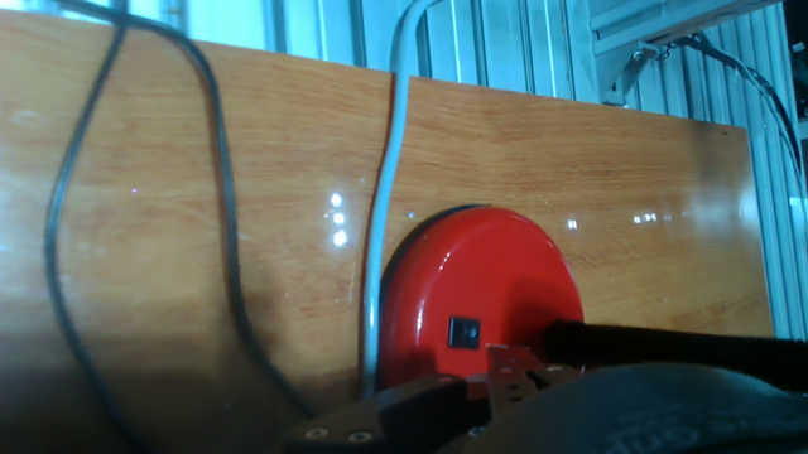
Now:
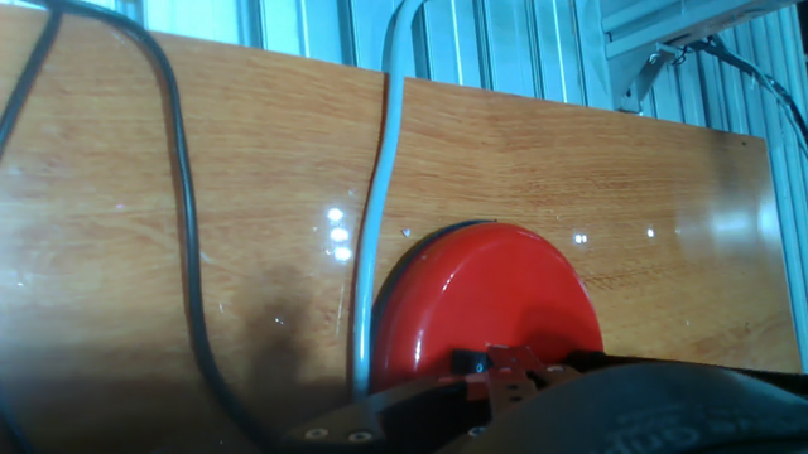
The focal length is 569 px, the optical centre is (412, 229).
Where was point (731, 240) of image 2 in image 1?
[709, 223]
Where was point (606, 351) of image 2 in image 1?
[587, 321]
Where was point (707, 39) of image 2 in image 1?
[692, 35]
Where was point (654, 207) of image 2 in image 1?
[636, 193]
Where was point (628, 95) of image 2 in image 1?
[613, 89]
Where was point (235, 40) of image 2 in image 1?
[262, 46]
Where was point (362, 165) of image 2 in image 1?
[372, 156]
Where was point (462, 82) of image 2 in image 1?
[460, 80]
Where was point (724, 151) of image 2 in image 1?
[705, 141]
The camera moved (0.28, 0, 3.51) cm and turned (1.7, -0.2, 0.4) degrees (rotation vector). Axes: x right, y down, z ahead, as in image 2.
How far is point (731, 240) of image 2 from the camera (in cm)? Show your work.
Match in image 1: (709, 223)
Lens distortion: small
Corrected for the turn = (709, 223) rotated by (-1.7, 0.2, -0.4) degrees = (712, 238)
Parallax in x = 712 − 731 = -19 px
Pixels from centre = 712 − 412 = 300 px
Depth = (focal length × move right − pixels from centre × move ahead) / parallax = (569 × 0.28 − 300 × 3.51) / (-19) = (159.32 − 1053) / (-19) = -893.68 / (-19) = 47.0 cm
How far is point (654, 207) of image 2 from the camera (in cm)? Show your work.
Match in image 1: (636, 193)
Lens distortion: small
Corrected for the turn = (636, 193) rotated by (-1.7, 0.2, -0.4) degrees = (638, 208)
Parallax in x = 638 − 654 = -16 px
Pixels from centre = 638 − 412 = 226 px
Depth = (focal length × move right − pixels from centre × move ahead) / parallax = (569 × 0.28 − 226 × 3.51) / (-16) = (159.32 − 793.26) / (-16) = -633.94 / (-16) = 39.6 cm
